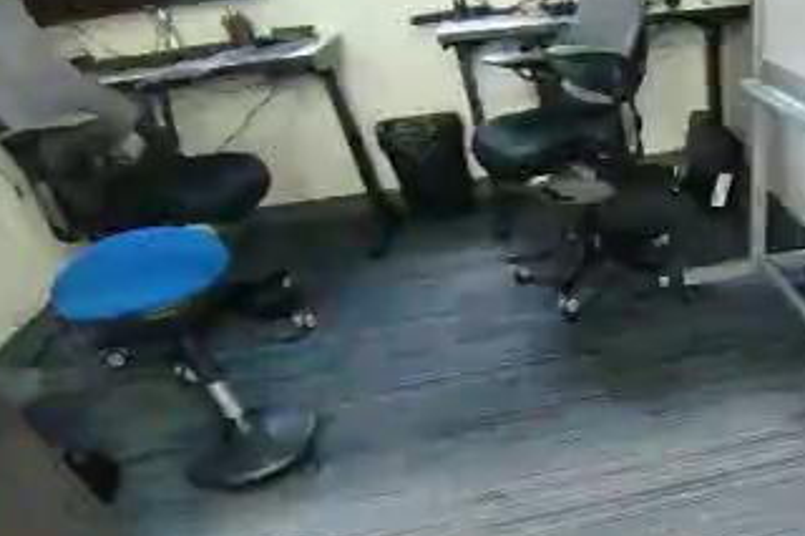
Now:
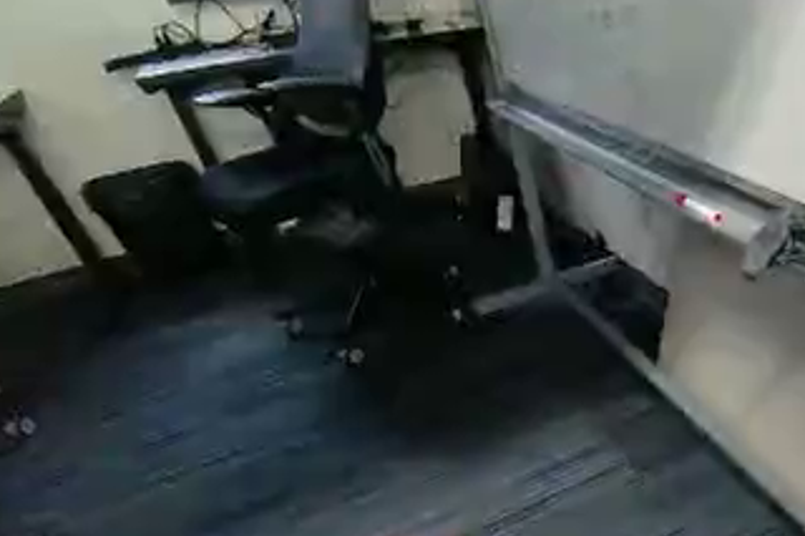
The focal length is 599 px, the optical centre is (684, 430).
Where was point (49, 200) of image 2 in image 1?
[349, 132]
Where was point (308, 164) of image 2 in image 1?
[565, 126]
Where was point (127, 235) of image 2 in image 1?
[402, 172]
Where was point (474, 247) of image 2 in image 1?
[691, 220]
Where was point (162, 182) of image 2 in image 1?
[439, 129]
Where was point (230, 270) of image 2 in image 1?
[475, 214]
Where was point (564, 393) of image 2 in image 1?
[758, 375]
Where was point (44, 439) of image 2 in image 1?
[320, 334]
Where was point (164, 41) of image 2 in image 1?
[461, 3]
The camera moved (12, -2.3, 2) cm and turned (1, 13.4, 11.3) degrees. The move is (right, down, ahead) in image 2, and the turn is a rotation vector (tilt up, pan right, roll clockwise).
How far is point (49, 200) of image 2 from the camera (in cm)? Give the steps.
Match in image 1: (349, 132)
Lens distortion: too large to triangulate
Depth ≈ 216.1 cm
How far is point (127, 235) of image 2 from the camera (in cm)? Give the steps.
Match in image 1: (402, 172)
Lens distortion: too large to triangulate
Depth ≈ 229.0 cm
